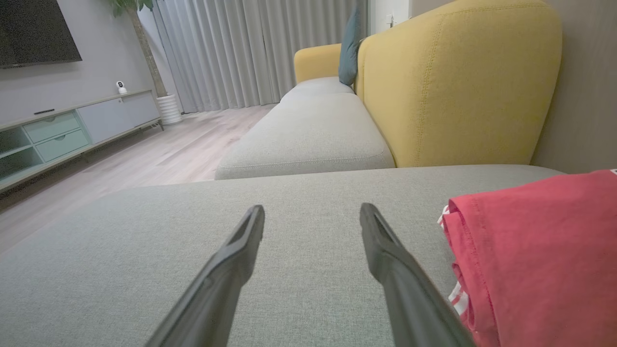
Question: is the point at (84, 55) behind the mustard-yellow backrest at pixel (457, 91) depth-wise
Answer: yes

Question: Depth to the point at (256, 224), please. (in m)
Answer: approx. 0.097 m

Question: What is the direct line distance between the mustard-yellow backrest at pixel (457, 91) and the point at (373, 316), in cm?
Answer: approx. 50.6 cm

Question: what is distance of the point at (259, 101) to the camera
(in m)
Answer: approx. 3.760 m

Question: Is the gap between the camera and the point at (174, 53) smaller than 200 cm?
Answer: no

